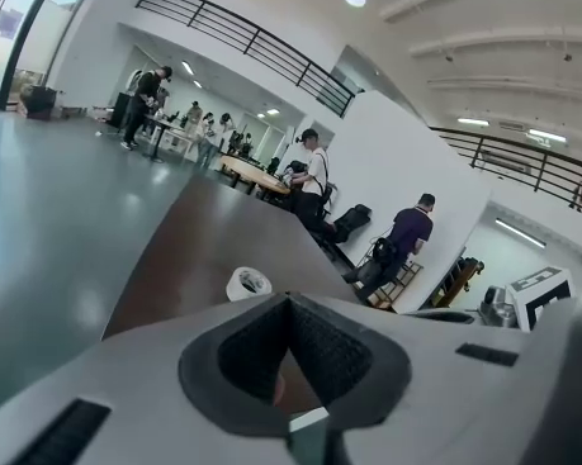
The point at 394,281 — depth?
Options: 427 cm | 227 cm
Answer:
227 cm
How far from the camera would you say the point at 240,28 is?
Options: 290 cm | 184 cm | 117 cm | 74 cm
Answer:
290 cm
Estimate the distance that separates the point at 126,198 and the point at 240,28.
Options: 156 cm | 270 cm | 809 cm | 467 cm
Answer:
467 cm
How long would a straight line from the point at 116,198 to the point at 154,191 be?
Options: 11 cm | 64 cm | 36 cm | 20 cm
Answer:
64 cm
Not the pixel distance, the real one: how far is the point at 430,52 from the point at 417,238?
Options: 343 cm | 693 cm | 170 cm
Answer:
693 cm
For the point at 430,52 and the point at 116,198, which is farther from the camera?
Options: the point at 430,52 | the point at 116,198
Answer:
the point at 430,52
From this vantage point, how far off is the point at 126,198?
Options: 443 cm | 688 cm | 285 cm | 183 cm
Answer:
183 cm
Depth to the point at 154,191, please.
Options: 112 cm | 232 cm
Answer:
232 cm
